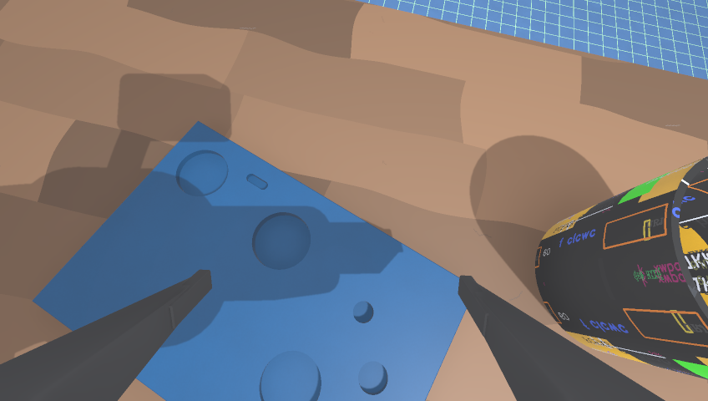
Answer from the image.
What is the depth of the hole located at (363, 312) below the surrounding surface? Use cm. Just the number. 0.6
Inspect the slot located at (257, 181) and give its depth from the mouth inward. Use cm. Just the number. 0.4
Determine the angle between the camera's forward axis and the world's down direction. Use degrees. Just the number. 19
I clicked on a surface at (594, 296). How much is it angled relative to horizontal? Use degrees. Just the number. 87
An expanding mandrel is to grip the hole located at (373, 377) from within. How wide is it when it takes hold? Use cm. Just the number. 1.6
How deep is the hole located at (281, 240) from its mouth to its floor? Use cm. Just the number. 0.7
